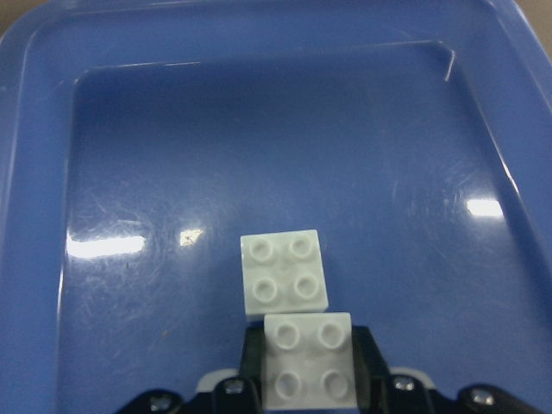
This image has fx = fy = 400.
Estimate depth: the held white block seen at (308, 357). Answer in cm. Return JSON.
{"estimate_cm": 14.1}
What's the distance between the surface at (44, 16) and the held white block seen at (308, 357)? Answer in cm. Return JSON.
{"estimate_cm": 20.0}
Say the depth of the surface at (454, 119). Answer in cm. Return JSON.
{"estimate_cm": 21.8}
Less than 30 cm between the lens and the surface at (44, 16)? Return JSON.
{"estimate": true}
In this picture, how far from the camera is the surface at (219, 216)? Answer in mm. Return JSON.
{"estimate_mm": 188}
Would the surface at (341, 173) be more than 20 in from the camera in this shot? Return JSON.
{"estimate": false}
